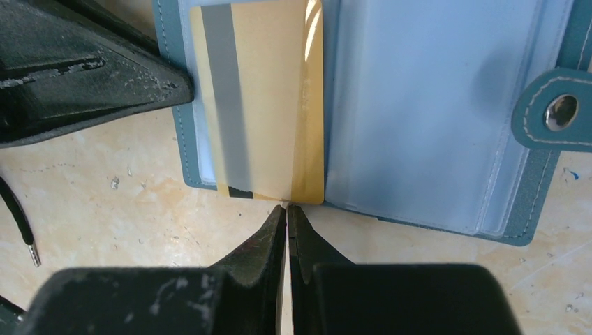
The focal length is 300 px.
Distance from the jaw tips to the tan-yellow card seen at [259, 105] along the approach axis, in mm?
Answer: 23 millimetres.
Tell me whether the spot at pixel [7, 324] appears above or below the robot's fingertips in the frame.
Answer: Below.
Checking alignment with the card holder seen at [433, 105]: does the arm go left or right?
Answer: Right.
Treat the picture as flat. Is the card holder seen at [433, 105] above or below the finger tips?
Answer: Above.
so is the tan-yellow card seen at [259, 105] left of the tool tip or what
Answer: Yes.
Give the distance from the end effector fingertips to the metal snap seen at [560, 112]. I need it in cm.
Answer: 10.9 centimetres.
